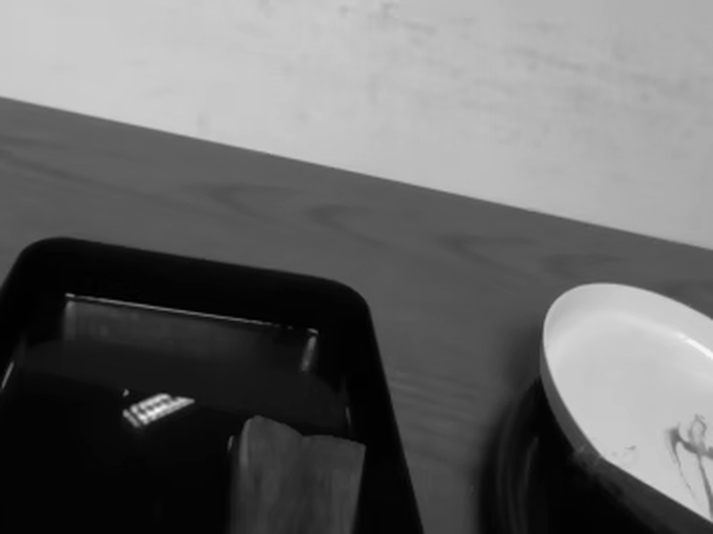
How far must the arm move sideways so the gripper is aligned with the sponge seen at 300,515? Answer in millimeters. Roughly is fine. right: 10
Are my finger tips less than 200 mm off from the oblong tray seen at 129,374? No
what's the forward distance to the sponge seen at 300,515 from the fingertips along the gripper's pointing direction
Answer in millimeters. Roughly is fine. 109
